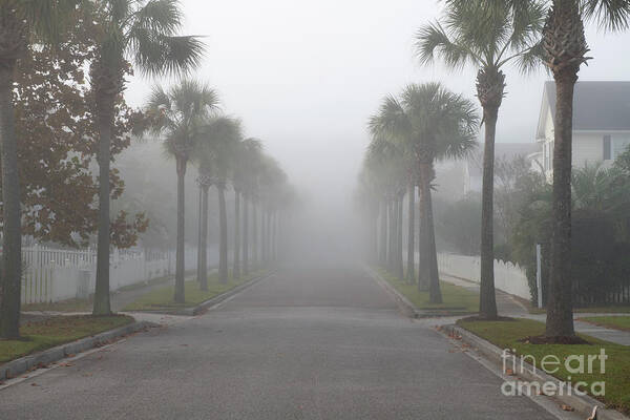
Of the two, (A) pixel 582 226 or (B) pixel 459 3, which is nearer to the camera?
(B) pixel 459 3

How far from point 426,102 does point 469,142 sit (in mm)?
2885

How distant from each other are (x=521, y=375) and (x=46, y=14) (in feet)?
32.2

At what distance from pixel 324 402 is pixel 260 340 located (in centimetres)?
663

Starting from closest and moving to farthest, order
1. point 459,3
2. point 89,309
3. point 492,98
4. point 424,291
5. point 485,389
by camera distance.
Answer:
point 485,389
point 459,3
point 492,98
point 89,309
point 424,291

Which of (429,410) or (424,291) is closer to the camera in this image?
(429,410)

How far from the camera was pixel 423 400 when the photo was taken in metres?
9.15

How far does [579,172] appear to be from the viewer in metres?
31.6

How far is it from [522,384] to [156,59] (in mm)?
13498

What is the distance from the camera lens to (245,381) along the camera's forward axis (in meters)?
10.3

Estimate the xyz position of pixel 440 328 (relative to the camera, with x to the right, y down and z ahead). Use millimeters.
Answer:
(3161, 2976, 19922)

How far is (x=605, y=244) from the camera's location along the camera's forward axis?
24.9 metres

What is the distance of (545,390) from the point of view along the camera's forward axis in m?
9.81

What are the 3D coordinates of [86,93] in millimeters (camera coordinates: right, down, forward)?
(-6317, -3209, 21875)

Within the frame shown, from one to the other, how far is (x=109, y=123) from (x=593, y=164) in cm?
3042

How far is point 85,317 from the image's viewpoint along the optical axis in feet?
63.7

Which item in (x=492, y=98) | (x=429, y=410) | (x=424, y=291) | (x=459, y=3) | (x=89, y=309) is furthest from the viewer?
(x=424, y=291)

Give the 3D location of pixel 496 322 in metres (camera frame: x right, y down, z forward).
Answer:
(4.33, 2.70, 18.92)

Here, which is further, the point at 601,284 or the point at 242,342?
the point at 601,284

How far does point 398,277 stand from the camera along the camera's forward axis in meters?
47.6

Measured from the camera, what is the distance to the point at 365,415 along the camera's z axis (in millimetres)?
8250

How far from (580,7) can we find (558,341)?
613 centimetres

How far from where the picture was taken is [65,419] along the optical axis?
8016 millimetres
